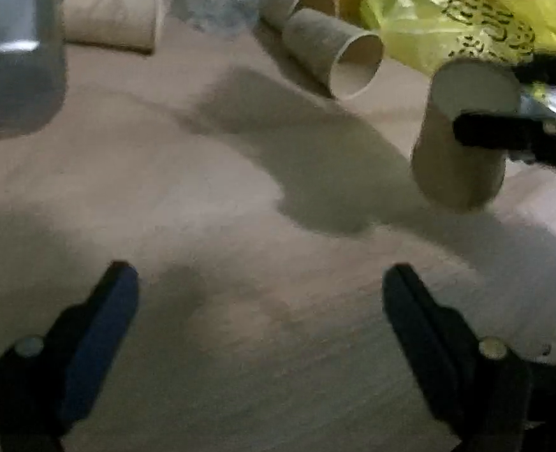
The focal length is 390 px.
Is the spot at pixel [268, 451] located more distant from the camera compared to the spot at pixel [447, 71]? Answer: no
For the log: distance between the spot at pixel [255, 380] and the spot at pixel [447, 71]? (in centimeters) Answer: 17.9 centimetres or so.
i need the depth for the spot at pixel [486, 65]
(in centimeters) Answer: Maybe 17.7 centimetres.
what is distance between the spot at pixel [469, 446] and the spot at pixel [210, 362]
(in centimeters) Answer: Close to 13.1 centimetres.
Find the distance between the spot at pixel [150, 217] and the spot at pixel [486, 65]. (in centimeters) Answer: ~20.2 centimetres
Camera-to-spot at pixel [255, 380] range? (in centimeters) Answer: Approximately 16.8 centimetres.
